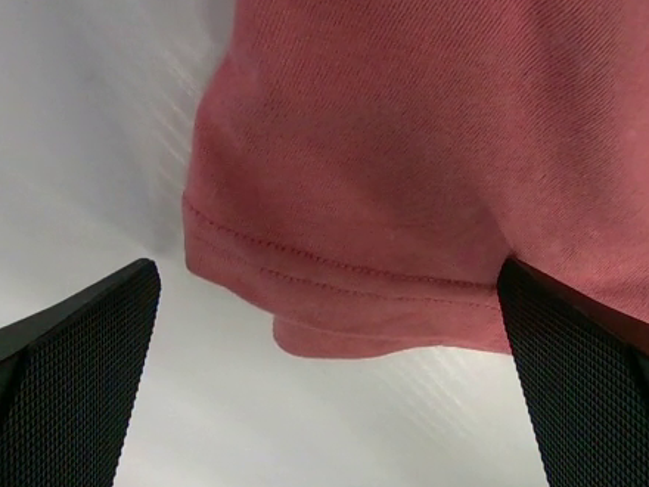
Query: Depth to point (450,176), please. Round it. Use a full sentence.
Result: From the viewpoint of this photo, point (450,176) is 13 cm away.
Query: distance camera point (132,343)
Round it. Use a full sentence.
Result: The camera depth at point (132,343) is 14 cm.
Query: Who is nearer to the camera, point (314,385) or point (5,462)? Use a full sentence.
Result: In the comparison between point (314,385) and point (5,462), the closer to the camera is point (5,462).
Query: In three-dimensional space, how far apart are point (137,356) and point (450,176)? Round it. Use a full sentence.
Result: The straight-line distance between point (137,356) and point (450,176) is 8 cm.
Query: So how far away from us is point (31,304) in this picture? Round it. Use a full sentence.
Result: The distance between the camera and point (31,304) comes out to 17 cm.
